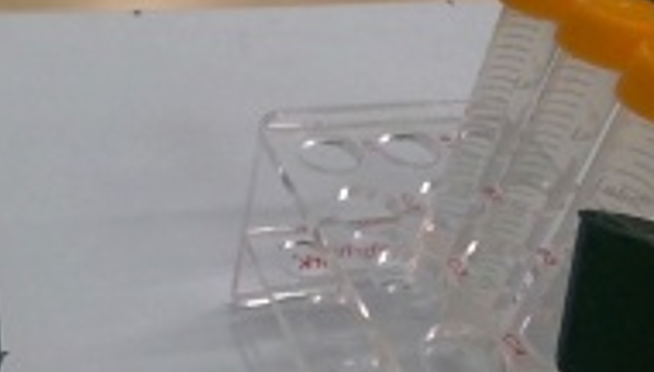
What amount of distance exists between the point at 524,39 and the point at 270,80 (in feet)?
0.65

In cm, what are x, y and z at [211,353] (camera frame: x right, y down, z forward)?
(-3.7, 5.3, 23.0)

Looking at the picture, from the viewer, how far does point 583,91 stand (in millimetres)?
181

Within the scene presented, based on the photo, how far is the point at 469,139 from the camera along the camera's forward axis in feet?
0.71

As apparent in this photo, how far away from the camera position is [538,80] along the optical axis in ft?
0.66

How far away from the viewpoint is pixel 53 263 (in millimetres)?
246

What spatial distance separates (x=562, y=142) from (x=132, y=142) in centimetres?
18.5

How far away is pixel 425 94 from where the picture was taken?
394 mm

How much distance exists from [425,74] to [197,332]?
22.5cm

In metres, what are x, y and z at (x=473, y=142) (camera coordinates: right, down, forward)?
(0.039, -0.011, 0.216)

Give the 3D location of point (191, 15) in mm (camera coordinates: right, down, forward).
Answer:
(-78, -96, 424)

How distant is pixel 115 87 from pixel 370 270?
0.21m

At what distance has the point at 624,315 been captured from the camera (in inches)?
3.75

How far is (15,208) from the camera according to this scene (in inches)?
10.42

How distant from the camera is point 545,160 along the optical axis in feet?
0.63

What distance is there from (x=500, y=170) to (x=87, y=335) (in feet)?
0.43

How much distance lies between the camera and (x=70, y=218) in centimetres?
26.6

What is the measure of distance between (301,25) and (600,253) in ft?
1.16
